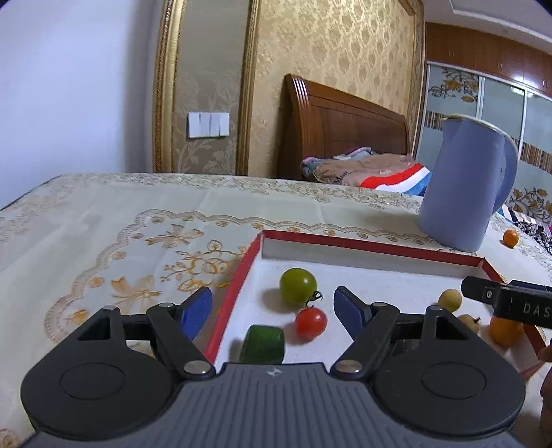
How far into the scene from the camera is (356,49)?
1.38 m

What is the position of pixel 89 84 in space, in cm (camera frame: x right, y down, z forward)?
(-58.8, -46.3, 57.0)

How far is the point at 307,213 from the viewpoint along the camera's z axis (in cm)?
43.9

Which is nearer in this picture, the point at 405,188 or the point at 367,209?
the point at 367,209

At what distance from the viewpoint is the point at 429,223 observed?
0.41 meters

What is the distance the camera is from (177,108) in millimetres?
763

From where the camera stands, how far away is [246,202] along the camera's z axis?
456 millimetres

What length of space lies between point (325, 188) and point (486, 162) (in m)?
0.36

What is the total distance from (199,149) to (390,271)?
80.5cm

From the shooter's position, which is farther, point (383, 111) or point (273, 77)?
point (383, 111)

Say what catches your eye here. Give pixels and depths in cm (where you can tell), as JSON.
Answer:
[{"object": "orange", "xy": [504, 331]}, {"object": "pale yellow fruit", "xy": [450, 299], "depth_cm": 22.0}, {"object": "wooden headboard", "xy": [341, 134], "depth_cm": 139.2}, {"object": "red cherry tomato", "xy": [310, 323], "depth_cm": 19.1}, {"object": "cream patterned cloth", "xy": [138, 234], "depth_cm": 32.1}, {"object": "green tomato", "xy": [298, 285], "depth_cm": 22.4}]

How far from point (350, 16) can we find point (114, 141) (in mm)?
1607

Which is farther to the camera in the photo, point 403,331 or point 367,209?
point 367,209

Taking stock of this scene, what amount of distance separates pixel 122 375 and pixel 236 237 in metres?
0.29

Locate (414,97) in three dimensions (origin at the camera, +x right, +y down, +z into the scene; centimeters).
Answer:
(159.4, -149.6, 231.8)

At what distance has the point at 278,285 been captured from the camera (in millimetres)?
260

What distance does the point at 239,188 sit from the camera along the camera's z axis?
520 mm

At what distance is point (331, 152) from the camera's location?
4.381 ft
